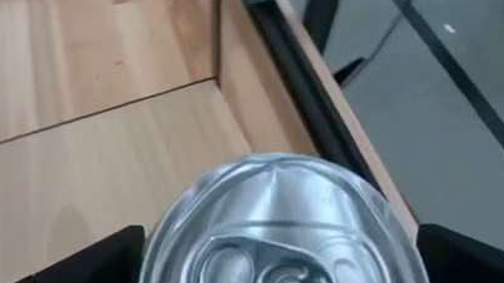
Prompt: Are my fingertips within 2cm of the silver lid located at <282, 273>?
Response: No

